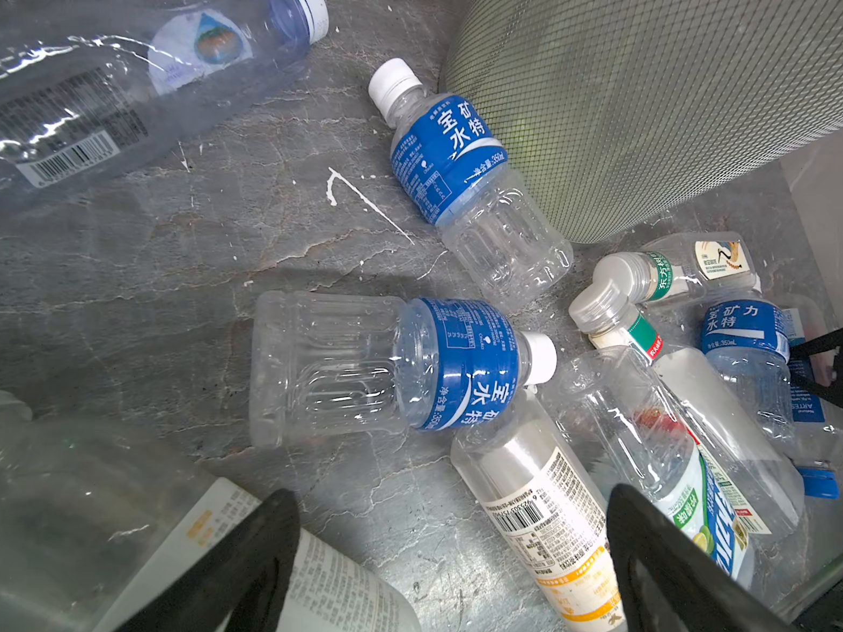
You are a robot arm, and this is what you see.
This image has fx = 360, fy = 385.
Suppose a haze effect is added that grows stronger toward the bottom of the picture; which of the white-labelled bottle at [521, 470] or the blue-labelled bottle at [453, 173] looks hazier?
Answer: the white-labelled bottle
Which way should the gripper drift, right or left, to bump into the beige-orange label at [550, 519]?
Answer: right
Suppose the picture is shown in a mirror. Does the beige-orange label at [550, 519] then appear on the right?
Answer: no
